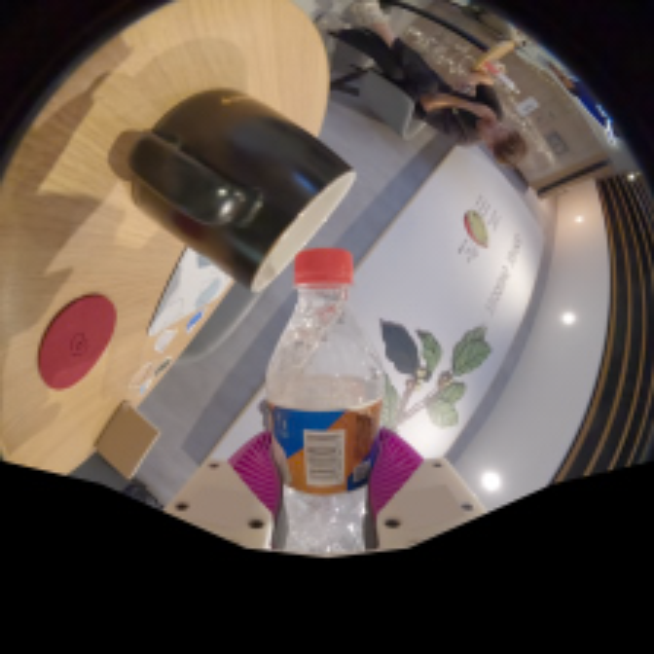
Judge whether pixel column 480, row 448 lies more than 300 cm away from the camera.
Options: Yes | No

No

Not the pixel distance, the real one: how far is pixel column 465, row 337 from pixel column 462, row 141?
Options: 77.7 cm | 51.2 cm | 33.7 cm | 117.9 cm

117.9 cm

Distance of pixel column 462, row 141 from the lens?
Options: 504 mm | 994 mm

994 mm

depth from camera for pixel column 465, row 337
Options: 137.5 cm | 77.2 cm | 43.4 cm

137.5 cm

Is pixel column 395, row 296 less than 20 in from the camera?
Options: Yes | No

No

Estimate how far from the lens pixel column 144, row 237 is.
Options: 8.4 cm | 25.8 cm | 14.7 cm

14.7 cm

